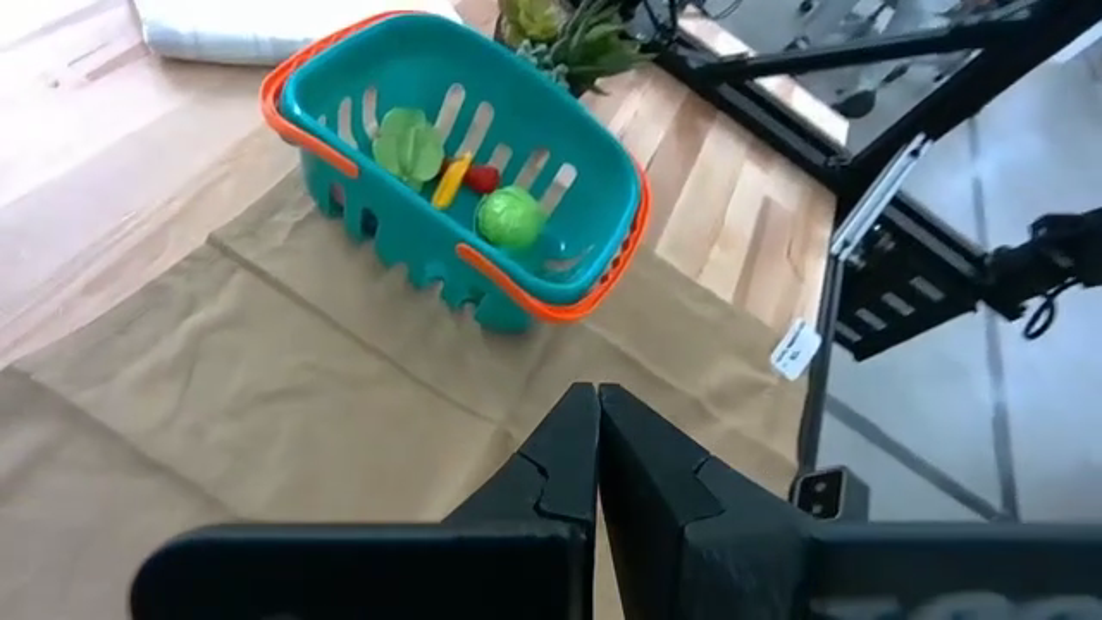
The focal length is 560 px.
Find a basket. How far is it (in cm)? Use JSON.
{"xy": [400, 61], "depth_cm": 40.1}
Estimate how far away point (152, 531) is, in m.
0.268
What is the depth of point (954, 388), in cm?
207.5
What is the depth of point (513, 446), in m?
0.363
